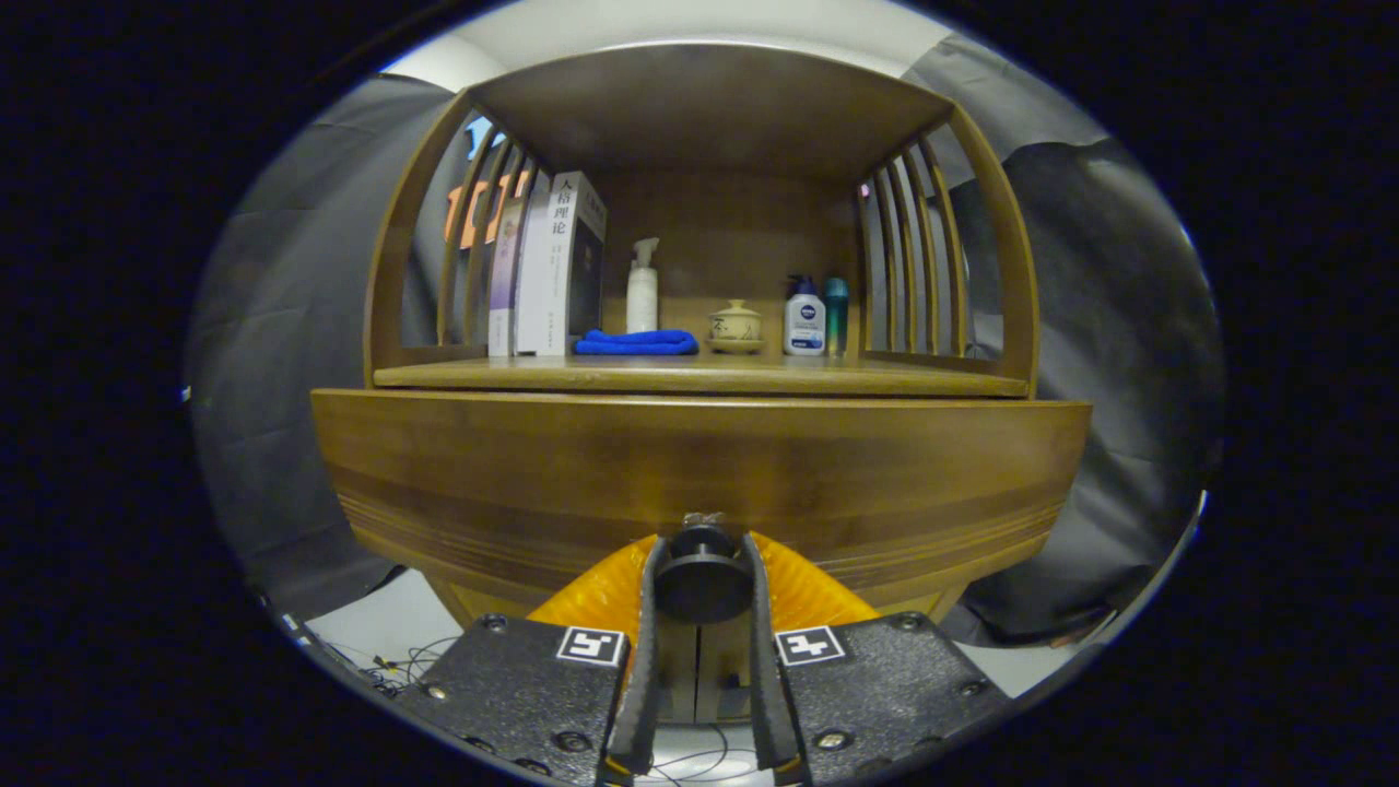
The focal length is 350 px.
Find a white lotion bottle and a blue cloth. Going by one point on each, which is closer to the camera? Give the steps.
White lotion bottle: at (643, 293), depth ≈ 47.2 cm
Blue cloth: at (653, 342), depth ≈ 39.3 cm
Compare the depths: 39.3 < 47.2
Closer: blue cloth
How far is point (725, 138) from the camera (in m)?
0.36
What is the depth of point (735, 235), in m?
0.50
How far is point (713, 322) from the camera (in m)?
0.47
